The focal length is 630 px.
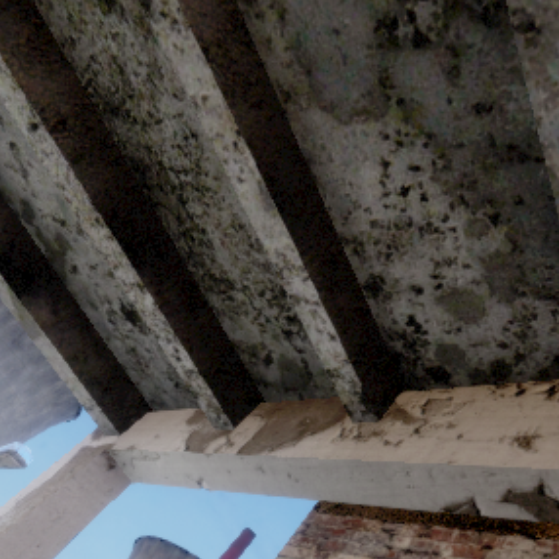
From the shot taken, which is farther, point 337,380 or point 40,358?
point 40,358

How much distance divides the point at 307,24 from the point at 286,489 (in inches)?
84.9

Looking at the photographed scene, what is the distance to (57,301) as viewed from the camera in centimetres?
422

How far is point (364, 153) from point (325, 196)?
29cm

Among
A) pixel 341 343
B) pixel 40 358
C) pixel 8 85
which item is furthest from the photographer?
pixel 40 358

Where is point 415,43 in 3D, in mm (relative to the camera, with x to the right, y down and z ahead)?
(509, -824, 2391)

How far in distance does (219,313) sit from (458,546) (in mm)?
1822

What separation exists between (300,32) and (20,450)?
1237 centimetres

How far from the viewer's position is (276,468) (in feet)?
10.5

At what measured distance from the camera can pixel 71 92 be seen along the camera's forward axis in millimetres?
3329

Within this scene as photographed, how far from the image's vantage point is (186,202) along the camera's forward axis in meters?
3.38

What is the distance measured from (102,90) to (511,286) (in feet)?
6.81

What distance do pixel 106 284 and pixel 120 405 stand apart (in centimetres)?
85

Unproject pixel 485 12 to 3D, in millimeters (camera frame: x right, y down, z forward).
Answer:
(710, -879, 2210)

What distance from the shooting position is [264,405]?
375cm

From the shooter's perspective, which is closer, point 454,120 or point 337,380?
point 454,120

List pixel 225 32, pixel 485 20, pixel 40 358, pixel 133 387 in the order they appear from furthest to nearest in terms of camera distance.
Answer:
pixel 40 358 → pixel 133 387 → pixel 225 32 → pixel 485 20

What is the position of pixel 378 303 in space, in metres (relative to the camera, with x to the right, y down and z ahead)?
(0.48, 0.13, 3.02)

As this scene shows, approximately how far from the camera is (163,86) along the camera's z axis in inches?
123

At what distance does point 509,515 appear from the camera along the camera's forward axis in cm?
236

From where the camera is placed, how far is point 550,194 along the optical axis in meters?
2.33

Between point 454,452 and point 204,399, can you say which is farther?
point 204,399

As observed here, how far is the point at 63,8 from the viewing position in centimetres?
322
